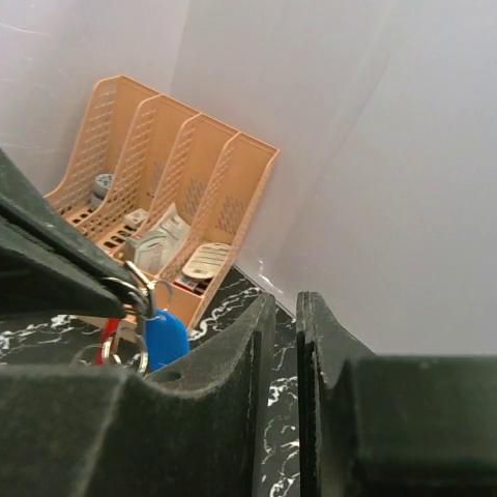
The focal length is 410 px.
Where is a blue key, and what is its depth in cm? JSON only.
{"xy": [166, 333], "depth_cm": 17.7}
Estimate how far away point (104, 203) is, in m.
0.72
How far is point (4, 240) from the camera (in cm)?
14.2
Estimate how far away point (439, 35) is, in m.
0.61
